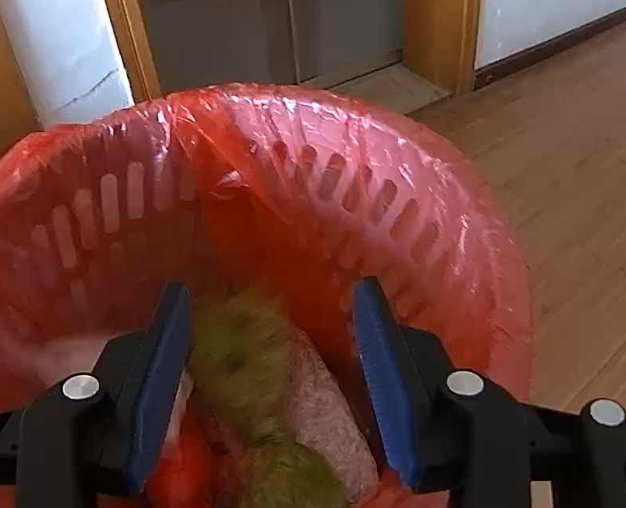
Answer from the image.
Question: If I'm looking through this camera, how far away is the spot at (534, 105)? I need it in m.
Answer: 1.49 m.

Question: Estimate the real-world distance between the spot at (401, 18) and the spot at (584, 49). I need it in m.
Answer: 0.91 m.

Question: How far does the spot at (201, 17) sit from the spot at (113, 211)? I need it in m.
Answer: 1.09 m.

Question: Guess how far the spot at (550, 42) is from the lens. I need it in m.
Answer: 1.63 m.

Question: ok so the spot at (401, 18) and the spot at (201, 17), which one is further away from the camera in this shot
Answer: The spot at (401, 18).

